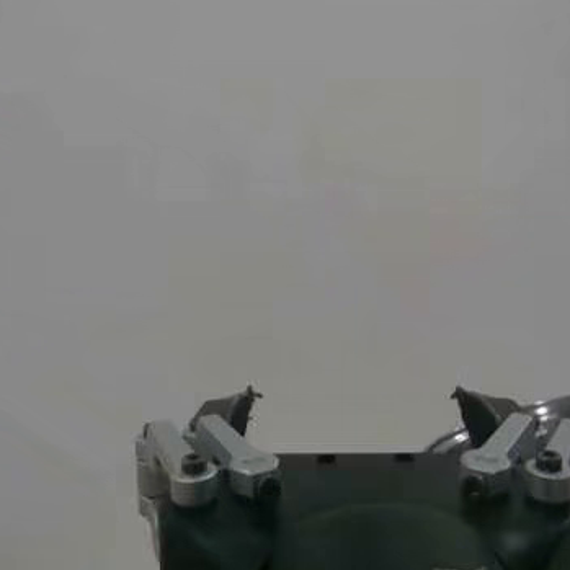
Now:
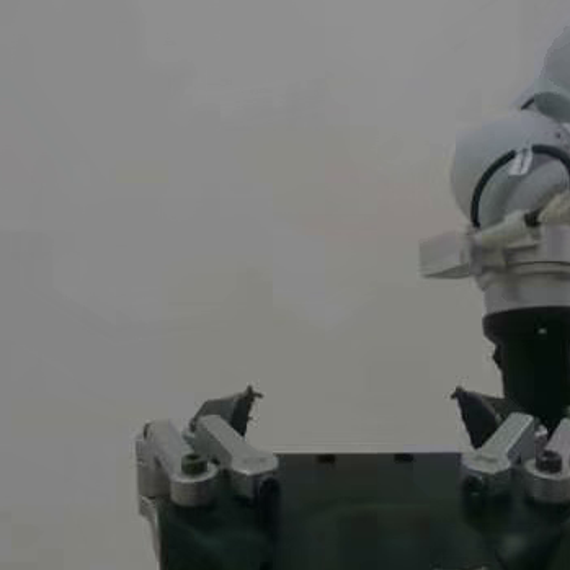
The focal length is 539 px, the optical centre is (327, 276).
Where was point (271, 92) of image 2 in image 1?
[257, 31]
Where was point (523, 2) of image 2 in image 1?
out of view
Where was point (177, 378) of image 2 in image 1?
[166, 317]
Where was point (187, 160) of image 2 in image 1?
[171, 101]
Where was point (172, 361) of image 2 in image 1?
[160, 301]
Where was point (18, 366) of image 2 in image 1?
[10, 306]
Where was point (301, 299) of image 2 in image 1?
[287, 242]
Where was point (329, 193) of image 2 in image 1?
[315, 136]
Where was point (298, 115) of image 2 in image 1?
[283, 55]
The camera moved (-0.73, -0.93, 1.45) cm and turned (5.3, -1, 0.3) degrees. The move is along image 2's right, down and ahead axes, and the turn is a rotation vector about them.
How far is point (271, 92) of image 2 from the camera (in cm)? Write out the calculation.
Match in image 1: (257, 31)
Lens distortion: small
Corrected for the turn = (257, 31) rotated by (-5.3, 1, -0.3) degrees = (268, 90)
Disparity in x = 268 - 271 = -3 px, too small to triangulate
Estimated depth ~ 70.9 cm
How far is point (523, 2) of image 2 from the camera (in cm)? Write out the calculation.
Match in image 1: out of view, so can't triangulate
Estimated depth ~ 76.2 cm
